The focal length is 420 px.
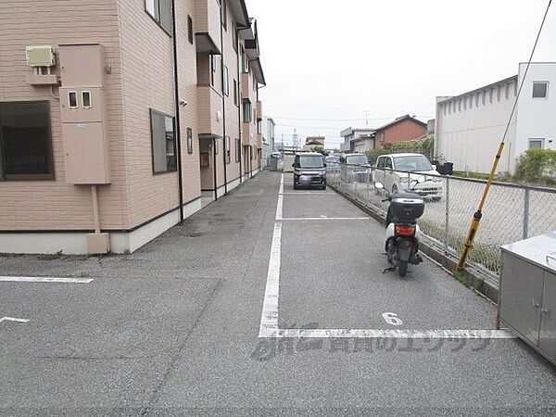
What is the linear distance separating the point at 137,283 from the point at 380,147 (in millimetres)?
53258

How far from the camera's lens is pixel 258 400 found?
300 cm

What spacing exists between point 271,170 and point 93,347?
1630 inches

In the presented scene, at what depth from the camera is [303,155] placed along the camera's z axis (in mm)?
21500

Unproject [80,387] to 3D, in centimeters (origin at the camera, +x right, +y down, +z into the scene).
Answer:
(-151, 137, 320)

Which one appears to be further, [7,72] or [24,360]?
[7,72]

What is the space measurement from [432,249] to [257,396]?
4836mm

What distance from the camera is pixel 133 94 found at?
7.55 metres

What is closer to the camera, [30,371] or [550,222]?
[30,371]

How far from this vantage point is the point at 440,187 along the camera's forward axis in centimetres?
732

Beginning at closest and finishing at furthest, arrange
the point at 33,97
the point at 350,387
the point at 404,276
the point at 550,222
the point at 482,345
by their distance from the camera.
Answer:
the point at 350,387, the point at 482,345, the point at 550,222, the point at 404,276, the point at 33,97

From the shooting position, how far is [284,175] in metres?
35.1

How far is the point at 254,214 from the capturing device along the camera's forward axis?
1234 cm

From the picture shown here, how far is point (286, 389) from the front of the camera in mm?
3141

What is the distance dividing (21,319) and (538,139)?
26.9 metres

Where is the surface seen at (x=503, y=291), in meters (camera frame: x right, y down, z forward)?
(2.15, 0.79, 4.00)

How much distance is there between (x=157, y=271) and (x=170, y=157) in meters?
4.28

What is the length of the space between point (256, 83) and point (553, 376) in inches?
1407

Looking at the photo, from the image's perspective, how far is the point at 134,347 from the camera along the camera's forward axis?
12.7ft

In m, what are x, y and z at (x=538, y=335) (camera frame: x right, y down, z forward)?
(2.15, 1.05, 3.45)

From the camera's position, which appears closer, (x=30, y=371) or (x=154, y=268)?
(x=30, y=371)

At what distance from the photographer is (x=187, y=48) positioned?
1198 centimetres

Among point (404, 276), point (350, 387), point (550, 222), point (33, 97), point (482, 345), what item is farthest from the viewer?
point (33, 97)
